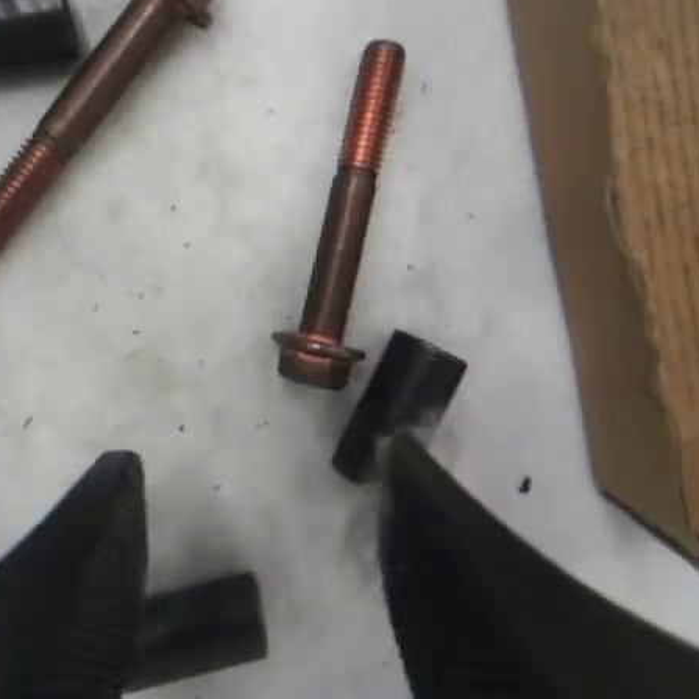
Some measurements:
### How far into the scene is the tilted sleeve located at (397,403), counting from the camera (inches)?
6.9

### What's the camera depth reading for the low sleeve located at (203,631) (inches)?
6.9

### Tell me the width of the tilted sleeve located at (397,403) in the real world. I need it in inches.
0.7

